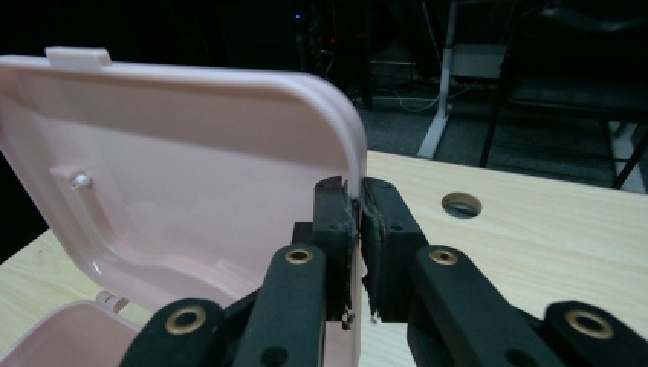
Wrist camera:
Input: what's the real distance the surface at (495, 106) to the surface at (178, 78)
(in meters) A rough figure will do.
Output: Roughly 1.22 meters.
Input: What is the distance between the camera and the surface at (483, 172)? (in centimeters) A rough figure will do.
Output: 48 centimeters.
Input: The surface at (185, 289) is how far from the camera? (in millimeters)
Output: About 209 millimeters from the camera.
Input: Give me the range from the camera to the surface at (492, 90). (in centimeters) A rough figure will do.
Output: The surface at (492, 90) sits about 186 centimeters away.
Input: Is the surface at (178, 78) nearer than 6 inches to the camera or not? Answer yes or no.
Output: Yes.
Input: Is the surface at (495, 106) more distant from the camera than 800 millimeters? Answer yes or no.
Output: Yes.
